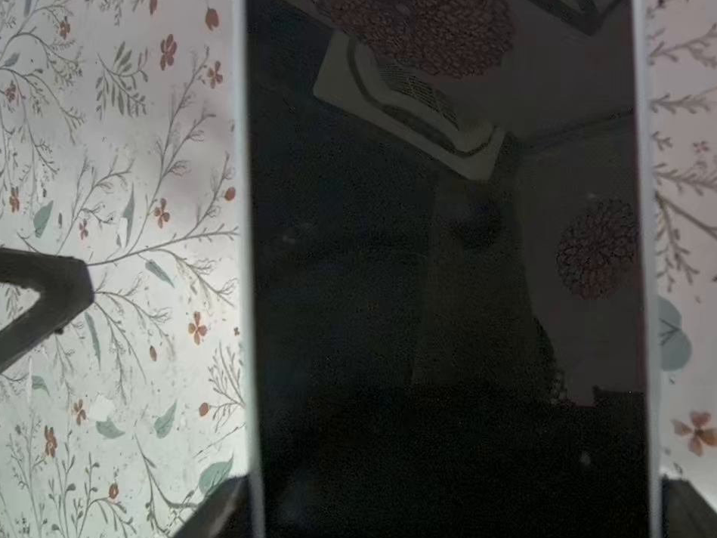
Report the depth value at the spot at pixel (484, 129). (in centimetres) Reply in plain English. The camera sees the spot at pixel (484, 129) at a depth of 8.3 centimetres.
What's the camera's distance to the spot at pixel (693, 357)? (in centimetres) Reply in plain English. The z-distance from the camera to the spot at pixel (693, 357) is 12.0 centimetres.
Are the camera and the spot at pixel (555, 387) less than 3 centimetres apart? Return a boolean. False
What is the Euclidean distance between the spot at pixel (693, 357) and the spot at pixel (532, 197)? (in centimetres) Reply in plain English. Measured in 3D, the distance from the spot at pixel (693, 357) to the spot at pixel (532, 197) is 7.7 centimetres.
Is the spot at pixel (532, 197) out past 4 centimetres from the camera? Return a boolean. True
I'd like to know the distance between the spot at pixel (484, 129) and the spot at pixel (309, 232). (in centimetres) Reply in plain English. The real-world distance between the spot at pixel (484, 129) and the spot at pixel (309, 232) is approximately 3.5 centimetres.
